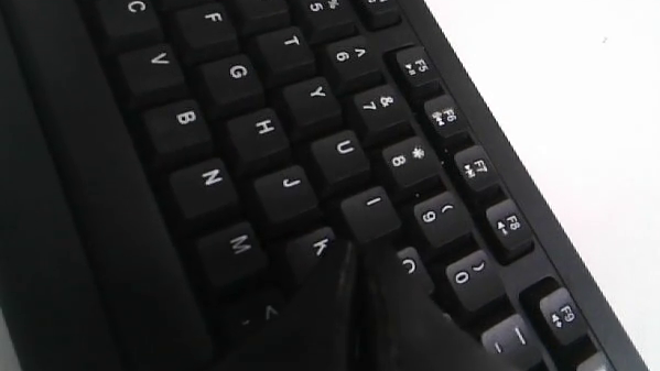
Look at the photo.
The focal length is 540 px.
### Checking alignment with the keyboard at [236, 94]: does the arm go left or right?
Left

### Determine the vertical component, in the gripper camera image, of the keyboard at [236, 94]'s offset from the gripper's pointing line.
3.6 centimetres up

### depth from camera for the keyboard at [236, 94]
Approx. 15.5 centimetres

